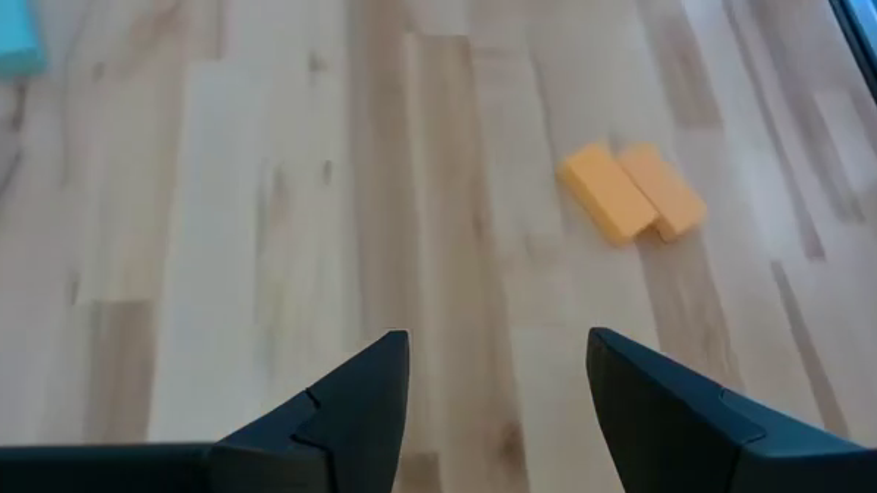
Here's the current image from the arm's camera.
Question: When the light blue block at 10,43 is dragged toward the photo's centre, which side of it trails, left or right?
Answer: left

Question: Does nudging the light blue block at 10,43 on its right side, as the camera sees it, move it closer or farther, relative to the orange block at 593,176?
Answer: farther

